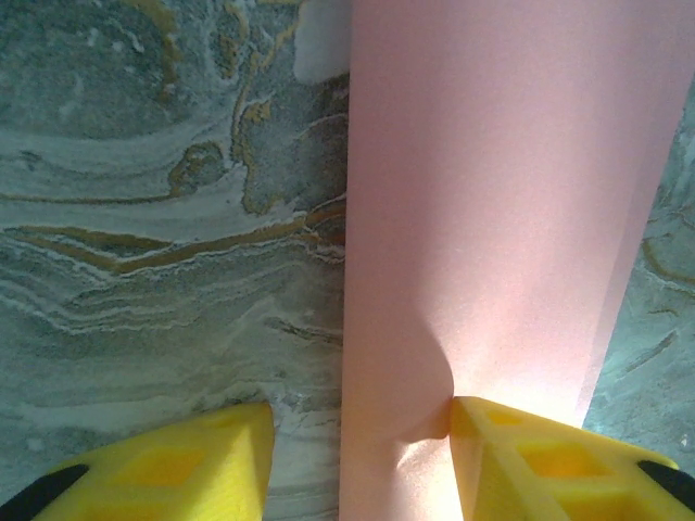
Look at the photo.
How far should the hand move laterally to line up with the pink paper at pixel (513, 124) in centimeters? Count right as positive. +3.1
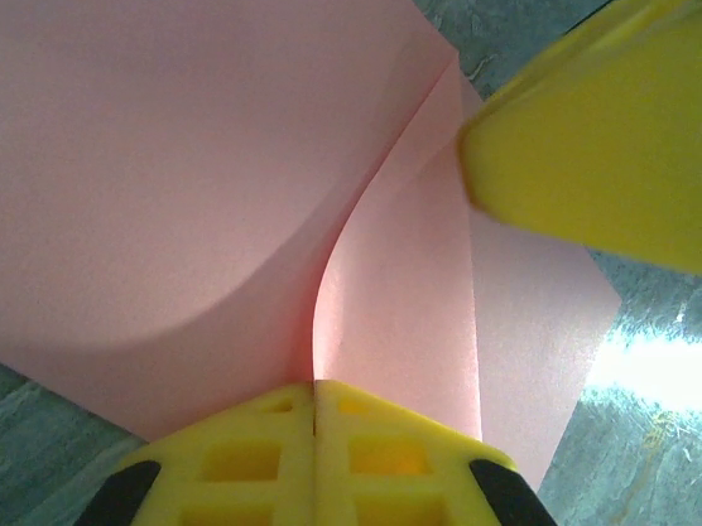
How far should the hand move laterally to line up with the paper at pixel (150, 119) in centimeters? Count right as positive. -2.6
